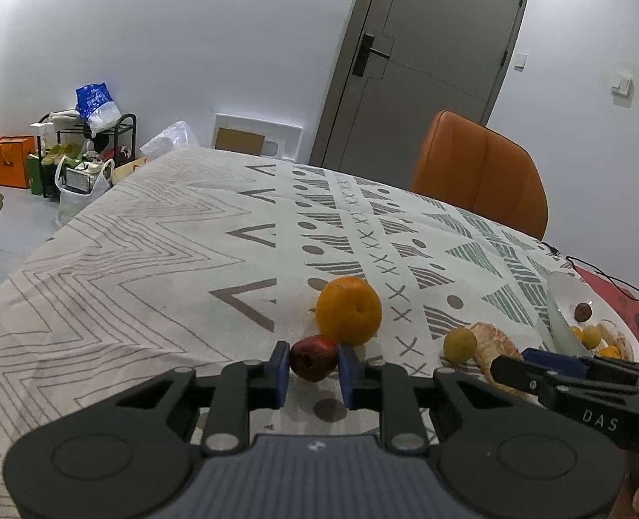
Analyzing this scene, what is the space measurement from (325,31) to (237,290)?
1.55 metres

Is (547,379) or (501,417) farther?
(547,379)

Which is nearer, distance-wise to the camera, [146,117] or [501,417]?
[501,417]

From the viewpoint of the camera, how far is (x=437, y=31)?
48.65 inches

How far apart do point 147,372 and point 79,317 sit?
6.1 centimetres

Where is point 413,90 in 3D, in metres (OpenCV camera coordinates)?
(0.489, -0.885, 1.429)

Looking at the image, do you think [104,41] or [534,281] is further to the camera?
[104,41]

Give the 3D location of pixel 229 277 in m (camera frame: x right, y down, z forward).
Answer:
(-0.062, 0.012, 0.213)

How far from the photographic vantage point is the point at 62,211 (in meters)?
1.21

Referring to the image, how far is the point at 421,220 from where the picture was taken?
15.40 inches

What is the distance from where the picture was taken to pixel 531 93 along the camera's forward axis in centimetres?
113.4

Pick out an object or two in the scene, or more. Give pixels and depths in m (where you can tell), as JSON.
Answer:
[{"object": "rack", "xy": [134, 136], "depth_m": 1.437}, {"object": "red mat", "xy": [617, 296]}, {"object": "small dark red fruit", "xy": [313, 363], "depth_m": 0.138}, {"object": "big orange", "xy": [348, 311], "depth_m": 0.179}]

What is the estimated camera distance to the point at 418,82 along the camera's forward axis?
1403 millimetres

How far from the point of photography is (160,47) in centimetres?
121.5

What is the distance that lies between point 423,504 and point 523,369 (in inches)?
6.31

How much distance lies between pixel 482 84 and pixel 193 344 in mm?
1866

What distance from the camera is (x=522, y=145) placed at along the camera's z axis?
1222mm

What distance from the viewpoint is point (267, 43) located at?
4.188ft
